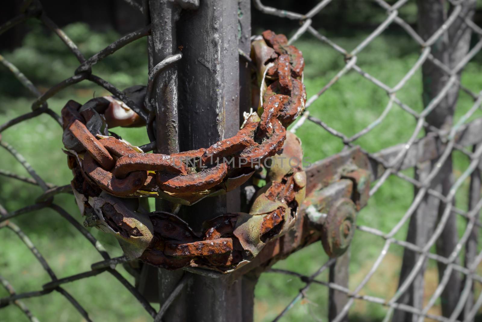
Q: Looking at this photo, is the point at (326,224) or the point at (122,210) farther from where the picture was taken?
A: the point at (326,224)
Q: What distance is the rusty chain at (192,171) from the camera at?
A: roughly 0.438m
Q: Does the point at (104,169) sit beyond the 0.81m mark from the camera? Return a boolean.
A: false
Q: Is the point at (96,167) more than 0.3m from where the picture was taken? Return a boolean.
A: true
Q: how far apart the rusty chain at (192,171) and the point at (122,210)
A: roughly 0.050m
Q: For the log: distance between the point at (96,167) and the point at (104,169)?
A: roughly 0.005m
